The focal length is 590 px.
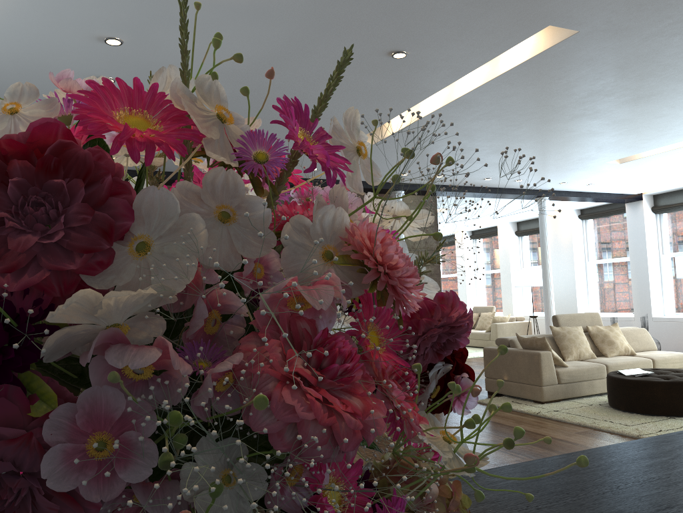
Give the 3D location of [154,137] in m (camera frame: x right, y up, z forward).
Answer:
(-0.11, 0.07, 0.34)

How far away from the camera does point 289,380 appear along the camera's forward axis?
1.03ft

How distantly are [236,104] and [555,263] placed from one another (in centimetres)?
1006

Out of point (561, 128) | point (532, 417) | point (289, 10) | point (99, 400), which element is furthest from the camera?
point (561, 128)

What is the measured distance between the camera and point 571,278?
1287 centimetres

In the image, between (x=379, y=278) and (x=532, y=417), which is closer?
(x=379, y=278)

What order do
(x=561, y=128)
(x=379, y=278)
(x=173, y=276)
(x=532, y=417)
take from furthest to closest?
(x=561, y=128) → (x=532, y=417) → (x=379, y=278) → (x=173, y=276)

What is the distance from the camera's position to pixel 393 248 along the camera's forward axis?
0.38 m

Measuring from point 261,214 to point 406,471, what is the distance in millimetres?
238

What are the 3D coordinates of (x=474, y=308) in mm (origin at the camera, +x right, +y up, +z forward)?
(3326, -1309, 14785)

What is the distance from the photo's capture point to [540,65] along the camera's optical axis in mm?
4575

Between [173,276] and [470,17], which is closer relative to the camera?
[173,276]

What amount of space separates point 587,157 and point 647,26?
4108 mm

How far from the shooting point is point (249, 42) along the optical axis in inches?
155

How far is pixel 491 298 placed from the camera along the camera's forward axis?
52.1 feet

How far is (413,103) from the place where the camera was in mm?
5349

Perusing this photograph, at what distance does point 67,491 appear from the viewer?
30 cm

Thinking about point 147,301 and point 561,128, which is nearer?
point 147,301

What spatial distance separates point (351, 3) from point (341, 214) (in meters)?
3.40

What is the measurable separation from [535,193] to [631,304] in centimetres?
367

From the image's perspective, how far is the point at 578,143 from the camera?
710 centimetres

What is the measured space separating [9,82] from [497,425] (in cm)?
508

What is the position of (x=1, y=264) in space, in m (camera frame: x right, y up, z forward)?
(-0.17, 0.00, 0.30)
